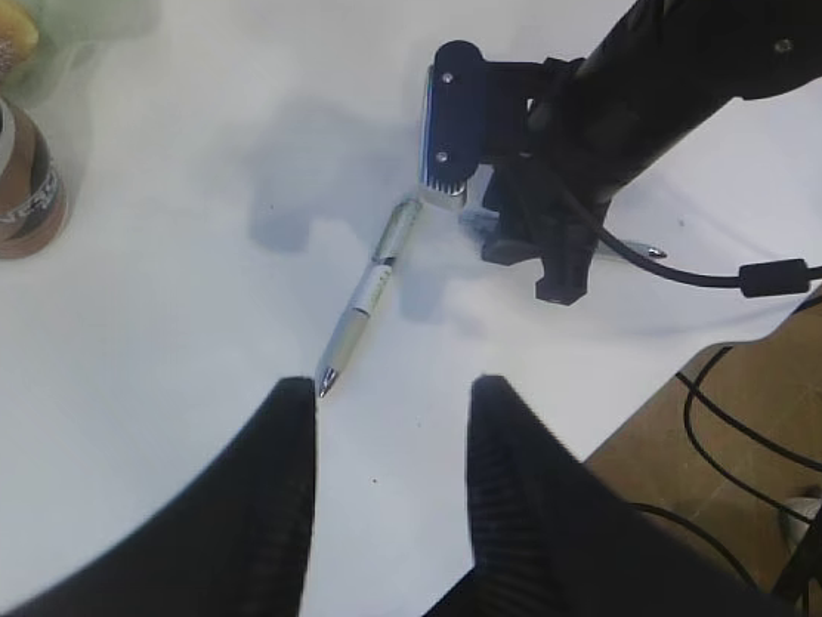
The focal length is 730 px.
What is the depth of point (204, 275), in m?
0.424
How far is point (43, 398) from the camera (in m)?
0.382
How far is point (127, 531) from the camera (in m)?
0.369
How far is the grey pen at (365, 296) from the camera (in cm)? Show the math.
Physical size ~ 13.7 cm
Endpoints: (319, 393), (414, 197)
Size in the image = sqrt((414 - 319)**2 + (393 - 197)**2) = 218 px
Depth = focal length * physical size / size in the image = 730 * 13.7 / 218 = 45.9 cm
